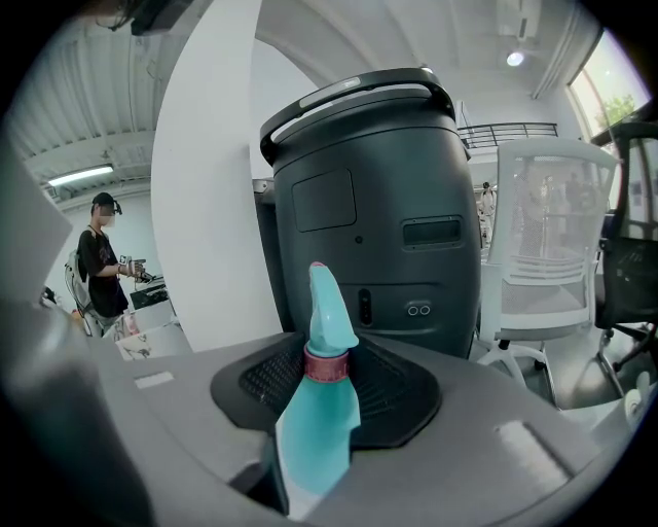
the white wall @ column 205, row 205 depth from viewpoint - 27.4 centimetres
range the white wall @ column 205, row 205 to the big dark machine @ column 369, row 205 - 35.0 centimetres
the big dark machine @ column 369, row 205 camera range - 29.0 centimetres
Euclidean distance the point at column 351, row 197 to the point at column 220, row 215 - 29.3 centimetres
